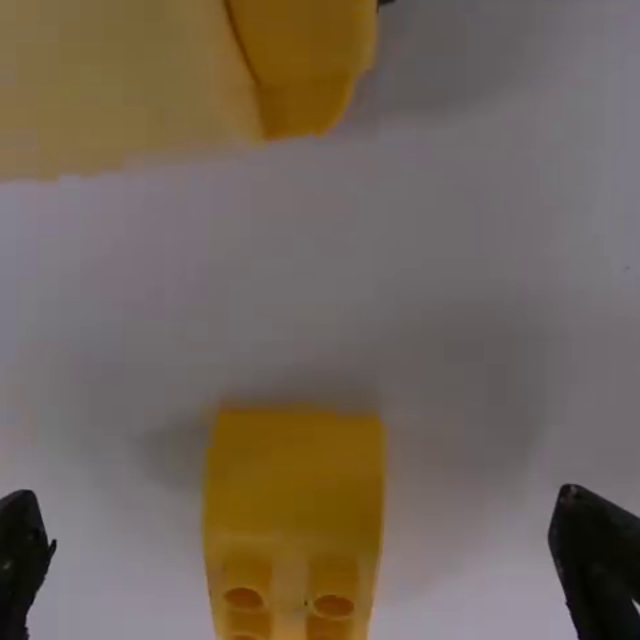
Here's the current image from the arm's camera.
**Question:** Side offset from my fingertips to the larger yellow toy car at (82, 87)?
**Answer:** 1.8cm left.

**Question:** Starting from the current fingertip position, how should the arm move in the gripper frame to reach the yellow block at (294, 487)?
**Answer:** 0.1cm left / 1.3cm up / 0.6cm back.

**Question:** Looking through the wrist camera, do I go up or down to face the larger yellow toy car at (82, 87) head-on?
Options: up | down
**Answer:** up

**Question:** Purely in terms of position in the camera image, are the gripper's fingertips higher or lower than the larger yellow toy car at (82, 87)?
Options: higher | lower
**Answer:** lower

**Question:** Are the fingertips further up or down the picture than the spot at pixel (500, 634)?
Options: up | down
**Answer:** up

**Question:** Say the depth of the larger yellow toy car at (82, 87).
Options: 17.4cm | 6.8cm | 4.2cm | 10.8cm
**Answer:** 4.2cm

